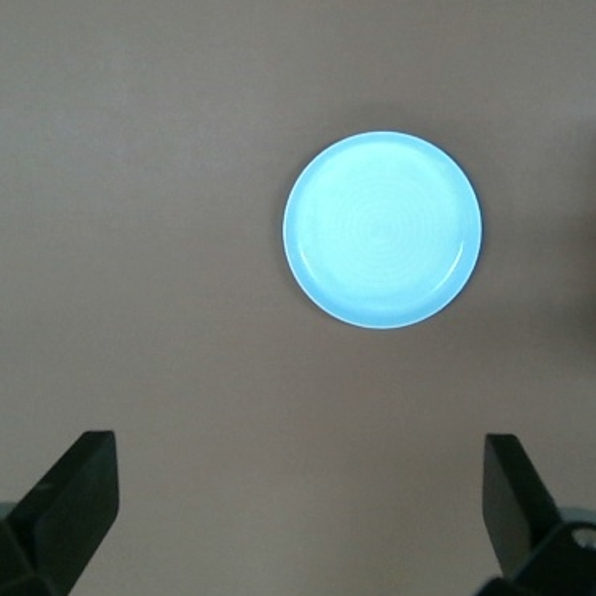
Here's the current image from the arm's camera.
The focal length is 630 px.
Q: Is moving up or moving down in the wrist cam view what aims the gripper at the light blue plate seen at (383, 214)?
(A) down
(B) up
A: B
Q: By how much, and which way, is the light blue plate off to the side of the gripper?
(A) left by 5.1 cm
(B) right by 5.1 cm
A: B
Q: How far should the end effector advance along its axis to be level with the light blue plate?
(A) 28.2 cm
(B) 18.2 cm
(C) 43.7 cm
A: C
